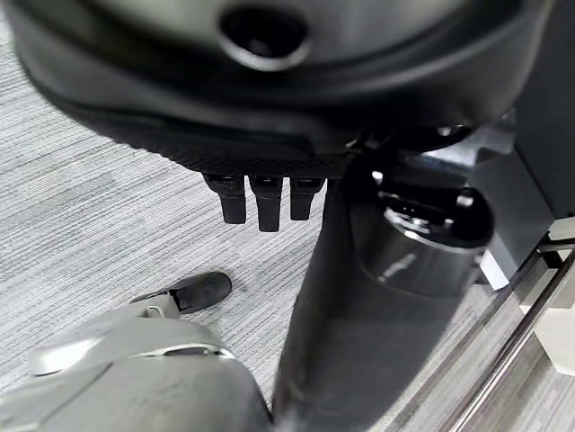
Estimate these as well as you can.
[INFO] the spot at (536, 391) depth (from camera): 86.8 cm
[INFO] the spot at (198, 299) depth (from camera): 52.7 cm
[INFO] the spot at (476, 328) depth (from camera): 80.2 cm
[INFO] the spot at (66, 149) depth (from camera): 52.4 cm
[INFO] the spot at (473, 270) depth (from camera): 6.2 cm
